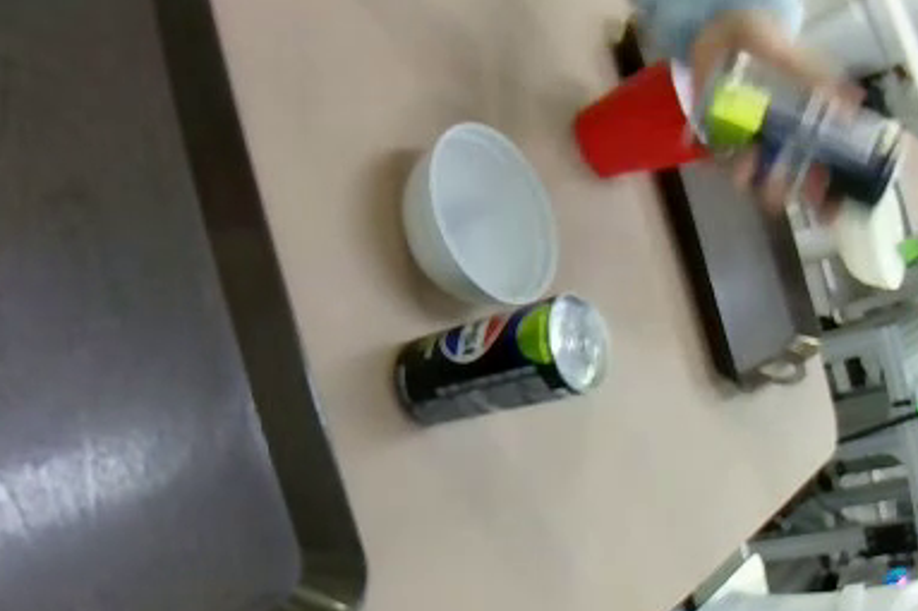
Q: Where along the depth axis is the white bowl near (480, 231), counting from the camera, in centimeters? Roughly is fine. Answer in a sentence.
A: The white bowl near (480, 231) appears at a camera distance of 57 centimeters.
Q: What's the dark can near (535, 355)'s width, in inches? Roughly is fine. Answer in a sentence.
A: For the dark can near (535, 355), the width is 2 inches.
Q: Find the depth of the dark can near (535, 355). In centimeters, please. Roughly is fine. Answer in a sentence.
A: Looking through the camera, the dark can near (535, 355) is about 44 centimeters away.
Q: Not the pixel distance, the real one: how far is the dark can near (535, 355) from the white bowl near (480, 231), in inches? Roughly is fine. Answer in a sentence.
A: The actual distance between the dark can near (535, 355) and the white bowl near (480, 231) is close to 6 inches.
